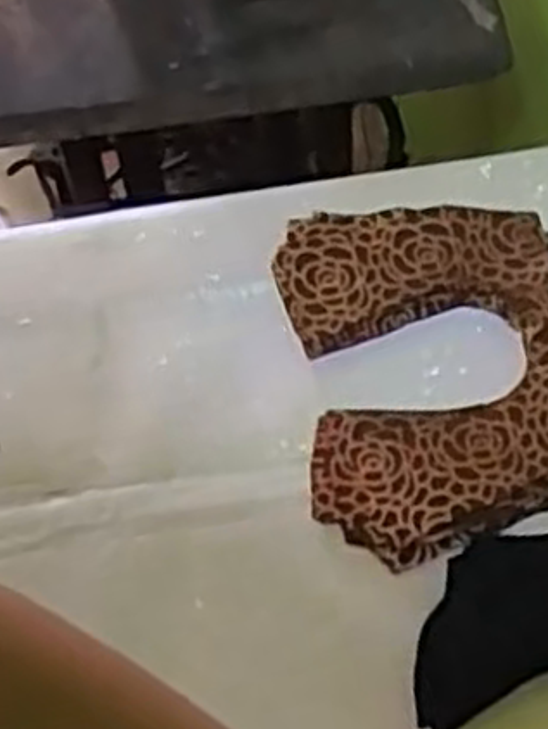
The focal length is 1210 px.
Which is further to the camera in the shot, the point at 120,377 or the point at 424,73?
the point at 424,73

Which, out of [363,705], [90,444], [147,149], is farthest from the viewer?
[147,149]

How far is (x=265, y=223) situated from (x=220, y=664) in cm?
20.8

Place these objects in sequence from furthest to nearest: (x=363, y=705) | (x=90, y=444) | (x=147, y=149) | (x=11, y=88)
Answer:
(x=147, y=149), (x=11, y=88), (x=90, y=444), (x=363, y=705)

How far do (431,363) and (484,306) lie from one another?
41 mm

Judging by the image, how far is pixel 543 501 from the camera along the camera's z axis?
1.795 feet

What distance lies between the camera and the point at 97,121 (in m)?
0.69

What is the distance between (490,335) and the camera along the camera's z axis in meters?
0.58

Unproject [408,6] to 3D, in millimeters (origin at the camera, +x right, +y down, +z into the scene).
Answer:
(82, -217, 712)

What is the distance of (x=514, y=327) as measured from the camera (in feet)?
1.92

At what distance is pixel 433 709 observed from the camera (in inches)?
19.95

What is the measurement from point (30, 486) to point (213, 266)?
0.444 ft

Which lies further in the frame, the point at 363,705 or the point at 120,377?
the point at 120,377

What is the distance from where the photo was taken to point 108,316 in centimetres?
60.3

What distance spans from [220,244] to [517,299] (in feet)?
0.49

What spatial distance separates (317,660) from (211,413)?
12.1 centimetres

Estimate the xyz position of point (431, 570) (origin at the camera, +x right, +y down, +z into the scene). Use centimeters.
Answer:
(6.8, 8.7, 54.0)

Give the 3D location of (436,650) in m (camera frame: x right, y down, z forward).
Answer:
(0.066, 0.113, 0.514)

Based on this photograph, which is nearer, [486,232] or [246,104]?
[486,232]

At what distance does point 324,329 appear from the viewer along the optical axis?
1.923 ft

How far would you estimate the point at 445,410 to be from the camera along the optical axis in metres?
0.57

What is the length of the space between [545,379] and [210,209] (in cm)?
19.1

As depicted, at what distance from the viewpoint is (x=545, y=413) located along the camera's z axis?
554 millimetres
